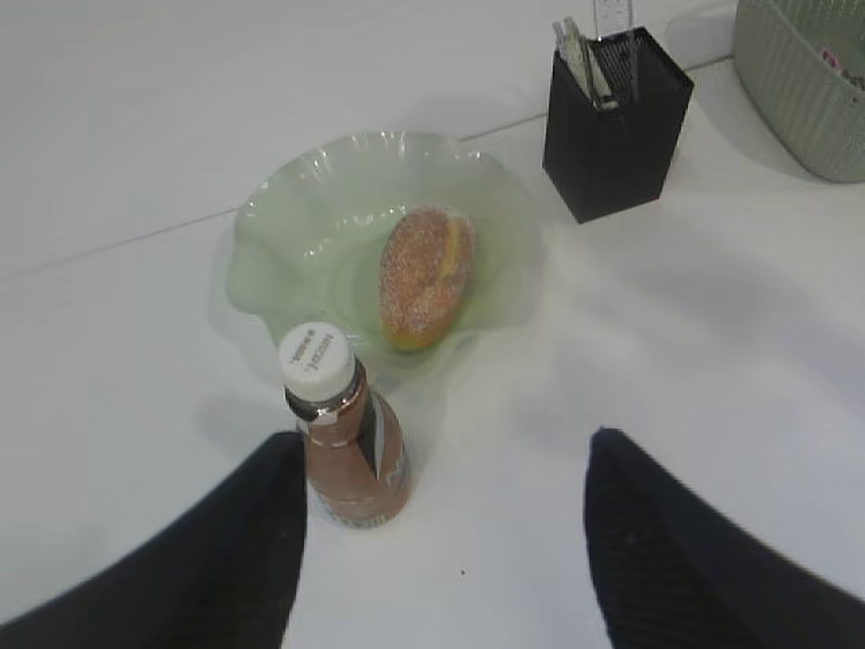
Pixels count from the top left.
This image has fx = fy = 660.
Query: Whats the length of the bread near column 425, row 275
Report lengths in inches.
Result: about 3.8 in
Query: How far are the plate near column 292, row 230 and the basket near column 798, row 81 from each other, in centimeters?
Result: about 39.6 cm
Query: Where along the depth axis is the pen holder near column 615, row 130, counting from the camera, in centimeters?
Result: about 45.5 cm
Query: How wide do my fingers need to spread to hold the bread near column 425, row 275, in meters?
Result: about 0.061 m
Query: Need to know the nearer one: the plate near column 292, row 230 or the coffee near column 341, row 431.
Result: the coffee
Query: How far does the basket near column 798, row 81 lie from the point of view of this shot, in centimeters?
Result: about 50.4 cm
